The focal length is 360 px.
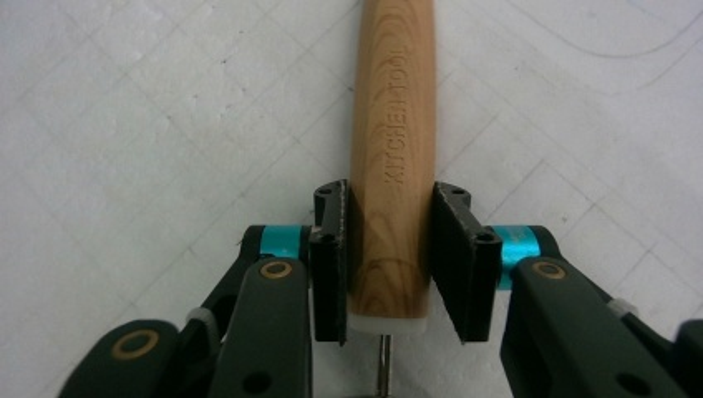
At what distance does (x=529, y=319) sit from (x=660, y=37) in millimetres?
108

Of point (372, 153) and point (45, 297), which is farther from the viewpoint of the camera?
point (45, 297)

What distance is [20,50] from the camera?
0.409 ft

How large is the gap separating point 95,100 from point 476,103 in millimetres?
126

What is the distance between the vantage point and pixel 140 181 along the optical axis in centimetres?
11.6

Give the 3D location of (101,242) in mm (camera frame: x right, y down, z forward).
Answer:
(-79, 14, 114)

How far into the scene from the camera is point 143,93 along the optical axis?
0.12m

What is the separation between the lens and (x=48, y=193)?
0.12 meters

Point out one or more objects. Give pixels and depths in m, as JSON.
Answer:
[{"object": "wooden handle", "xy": [395, 125], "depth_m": 0.100}, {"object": "thin metal stem", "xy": [382, 357], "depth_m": 0.086}]

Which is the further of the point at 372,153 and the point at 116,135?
the point at 116,135

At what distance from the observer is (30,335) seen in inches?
4.38

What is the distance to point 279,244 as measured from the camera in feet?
0.25

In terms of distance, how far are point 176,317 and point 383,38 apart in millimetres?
104

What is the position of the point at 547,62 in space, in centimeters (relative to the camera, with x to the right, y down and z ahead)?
(6.2, -4.3, 11.2)

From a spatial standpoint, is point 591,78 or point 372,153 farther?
point 591,78

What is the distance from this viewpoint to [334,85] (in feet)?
0.38

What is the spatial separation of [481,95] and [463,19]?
1.04 inches

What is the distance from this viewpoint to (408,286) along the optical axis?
83 mm
